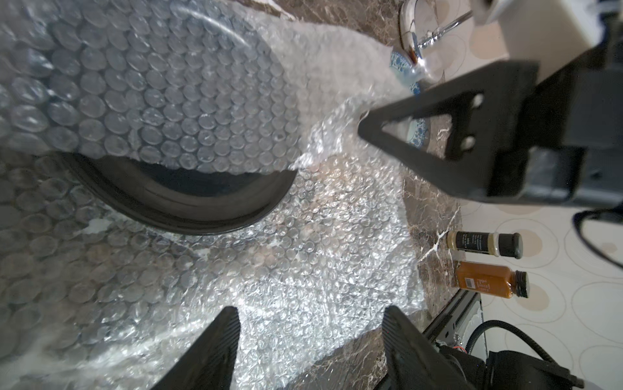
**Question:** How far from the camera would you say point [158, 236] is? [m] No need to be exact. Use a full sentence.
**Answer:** The distance from the camera to point [158, 236] is 0.13m.

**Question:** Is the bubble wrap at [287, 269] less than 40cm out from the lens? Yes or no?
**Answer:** yes

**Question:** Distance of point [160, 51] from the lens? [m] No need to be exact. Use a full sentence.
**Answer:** The depth of point [160, 51] is 0.12m.

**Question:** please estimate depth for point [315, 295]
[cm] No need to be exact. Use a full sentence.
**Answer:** Point [315, 295] is at a depth of 21cm.

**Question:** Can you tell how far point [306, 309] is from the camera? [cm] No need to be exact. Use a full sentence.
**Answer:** The z-distance from the camera to point [306, 309] is 20cm.

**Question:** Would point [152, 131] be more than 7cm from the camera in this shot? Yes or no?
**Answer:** yes

